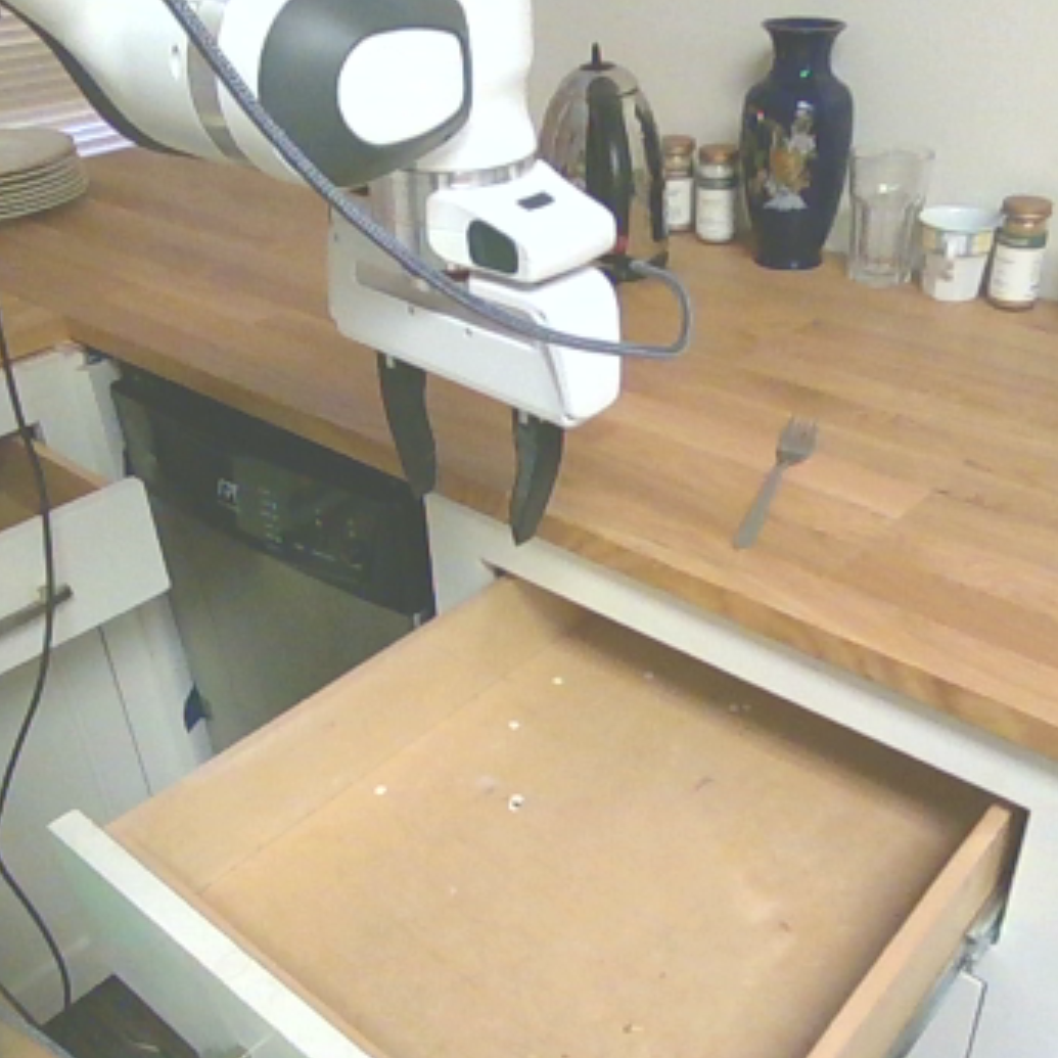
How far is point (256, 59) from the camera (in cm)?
47.9
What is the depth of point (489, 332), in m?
0.632
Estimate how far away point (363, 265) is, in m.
0.680
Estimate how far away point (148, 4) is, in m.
0.516
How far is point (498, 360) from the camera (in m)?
0.636
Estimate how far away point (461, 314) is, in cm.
64.3
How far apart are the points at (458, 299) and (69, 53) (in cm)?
21.2
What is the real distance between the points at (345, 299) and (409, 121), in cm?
20.0
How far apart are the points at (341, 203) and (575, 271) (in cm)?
17.1
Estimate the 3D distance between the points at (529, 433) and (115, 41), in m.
0.270
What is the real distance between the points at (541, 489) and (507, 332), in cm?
10.3
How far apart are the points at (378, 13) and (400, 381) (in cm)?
25.6
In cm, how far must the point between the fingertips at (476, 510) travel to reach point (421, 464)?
4.5
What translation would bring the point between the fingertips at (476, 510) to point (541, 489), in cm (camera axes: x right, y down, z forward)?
4.2, -1.1, -4.8
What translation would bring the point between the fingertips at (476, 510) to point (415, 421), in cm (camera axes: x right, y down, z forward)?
-3.6, -5.3, -1.2
